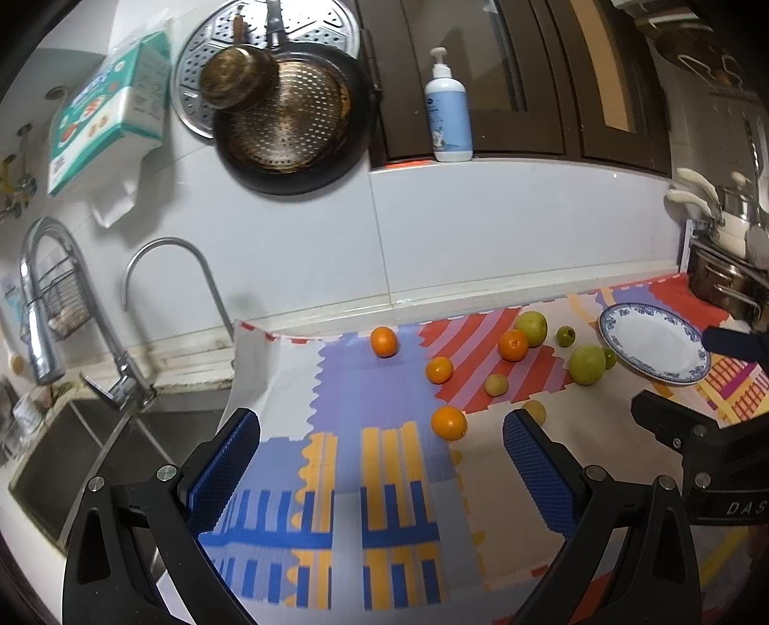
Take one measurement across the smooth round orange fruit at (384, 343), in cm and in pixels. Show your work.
Real size: about 4.3 cm
Edge pixels: (379, 326), (389, 357)
Size in the image = sqrt((389 - 379)^2 + (357 - 326)^2) = 33 px
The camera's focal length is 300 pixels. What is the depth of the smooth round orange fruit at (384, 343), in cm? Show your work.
Depth = focal length * real size / size in the image = 300 * 4.3 / 33 = 39.1 cm
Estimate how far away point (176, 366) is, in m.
0.476
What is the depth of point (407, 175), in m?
0.366
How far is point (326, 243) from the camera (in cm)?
40.9
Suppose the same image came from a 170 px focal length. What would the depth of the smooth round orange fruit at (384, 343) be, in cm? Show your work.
Depth = focal length * real size / size in the image = 170 * 4.3 / 33 = 22.2 cm
